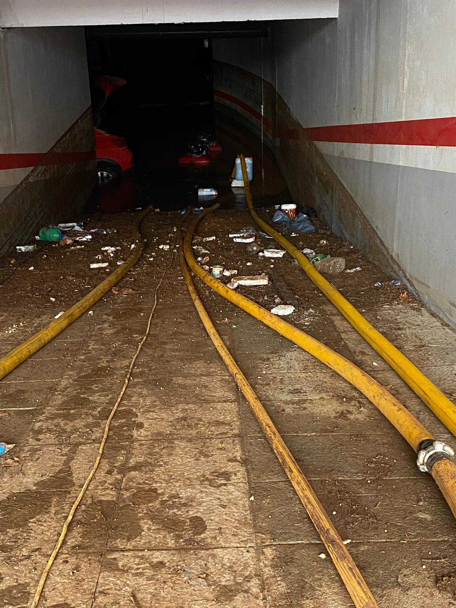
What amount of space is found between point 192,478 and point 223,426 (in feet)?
1.71

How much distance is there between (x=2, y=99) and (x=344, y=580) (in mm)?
7303

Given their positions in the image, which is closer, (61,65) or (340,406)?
(340,406)

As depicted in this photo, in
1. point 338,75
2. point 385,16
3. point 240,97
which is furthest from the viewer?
point 240,97

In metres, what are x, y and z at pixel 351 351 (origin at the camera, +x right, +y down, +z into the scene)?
(0.99, 0.38, 4.29)

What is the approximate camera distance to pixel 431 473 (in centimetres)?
267

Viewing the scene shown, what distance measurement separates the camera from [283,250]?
23.1ft

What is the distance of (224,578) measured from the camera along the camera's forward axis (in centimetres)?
221

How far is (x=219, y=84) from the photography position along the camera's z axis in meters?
24.1

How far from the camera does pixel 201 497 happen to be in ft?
8.85

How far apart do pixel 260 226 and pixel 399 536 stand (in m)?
6.57

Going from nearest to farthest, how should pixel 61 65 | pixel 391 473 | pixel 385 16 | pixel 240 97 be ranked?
pixel 391 473 → pixel 385 16 → pixel 61 65 → pixel 240 97

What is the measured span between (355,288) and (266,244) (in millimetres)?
2141

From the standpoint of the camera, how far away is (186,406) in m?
3.56

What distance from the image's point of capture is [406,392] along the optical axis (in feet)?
11.9

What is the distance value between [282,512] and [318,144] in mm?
7494

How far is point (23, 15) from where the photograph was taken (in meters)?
7.27

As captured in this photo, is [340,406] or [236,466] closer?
[236,466]

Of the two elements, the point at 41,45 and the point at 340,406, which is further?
the point at 41,45

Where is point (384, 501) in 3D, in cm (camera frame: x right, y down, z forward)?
(77, 97, 263)

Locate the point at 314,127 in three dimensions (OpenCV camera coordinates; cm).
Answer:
(150, -305, 925)

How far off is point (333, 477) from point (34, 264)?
5246 millimetres

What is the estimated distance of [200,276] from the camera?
241 inches
